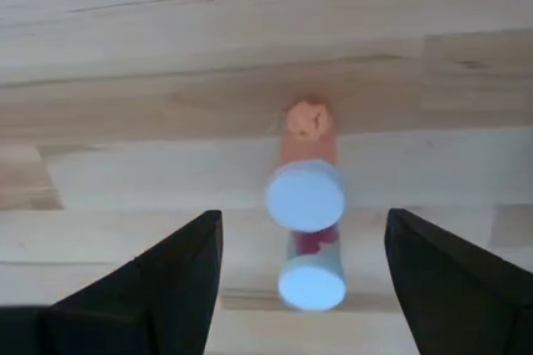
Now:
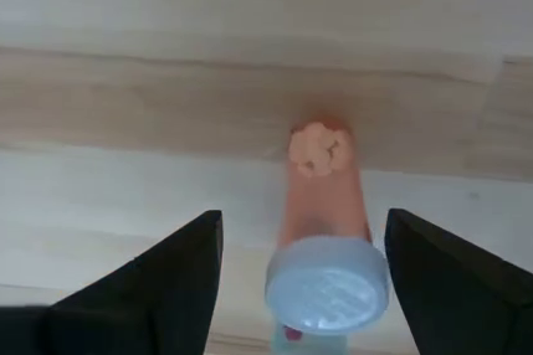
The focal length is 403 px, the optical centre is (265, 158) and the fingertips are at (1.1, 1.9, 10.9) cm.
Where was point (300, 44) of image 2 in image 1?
[282, 47]
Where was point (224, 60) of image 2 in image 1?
[232, 66]
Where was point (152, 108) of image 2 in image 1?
[189, 107]
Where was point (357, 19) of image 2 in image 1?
[316, 25]
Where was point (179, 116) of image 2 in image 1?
[207, 110]
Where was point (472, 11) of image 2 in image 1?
[393, 9]
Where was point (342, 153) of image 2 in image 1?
[324, 121]
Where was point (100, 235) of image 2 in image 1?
[159, 212]
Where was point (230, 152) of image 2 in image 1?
[246, 132]
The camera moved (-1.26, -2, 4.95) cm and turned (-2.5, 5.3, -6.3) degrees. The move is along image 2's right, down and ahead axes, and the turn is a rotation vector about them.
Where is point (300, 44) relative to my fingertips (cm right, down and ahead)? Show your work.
Match in image 1: (282, 47)
Lens distortion: small
Without the rotation = (282, 47) rotated by (2.5, -5.3, 6.3) degrees = (258, 29)
Parallax in x = 258 - 300 = -42 px
Pixels from centre = 258 - 265 = -7 px
Depth = (focal length · move right - pixels from centre · move ahead) / parallax = (403 · (-1.26) - (-7) · 4.95) / (-42) = (-507.78 - (-34.65)) / (-42) = -473.13 / (-42) = 11.3 cm
Right of the camera = (x - centre x) · depth / focal length = (300 - 265) · 11.3 / 403 = 1.0 cm
Down from the camera = (y - centre y) · depth / focal length = (44 - 158) · 11.3 / 403 = -3.2 cm
Offset = (right, down, depth) - fingertips = (1.0, -3.2, 11.3) - (1.1, 1.9, 10.9) = (-0.1, -5.1, 0.4) cm
Between the fingers? no
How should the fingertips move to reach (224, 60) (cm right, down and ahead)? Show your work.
Match in image 1: (232, 66)
Lens distortion: small
Without the rotation = (232, 66) rotated by (2.5, -5.3, 6.3) degrees = (205, 41)
Parallax in x = 205 - 224 = -19 px
Pixels from centre = 205 - 265 = -60 px
Depth = (focal length · move right - pixels from centre · move ahead) / parallax = (403 · (-1.26) - (-60) · 4.95) / (-19) = (-507.78 - (-297)) / (-19) = -210.78 / (-19) = 11.1 cm
Right of the camera = (x - centre x) · depth / focal length = (224 - 265) · 11.1 / 403 = -1.1 cm
Down from the camera = (y - centre y) · depth / focal length = (60 - 158) · 11.1 / 403 = -2.7 cm
Offset = (right, down, depth) - fingertips = (-1.1, -2.7, 11.1) - (1.1, 1.9, 10.9) = (-2.2, -4.6, 0.2) cm
Between the fingers? no
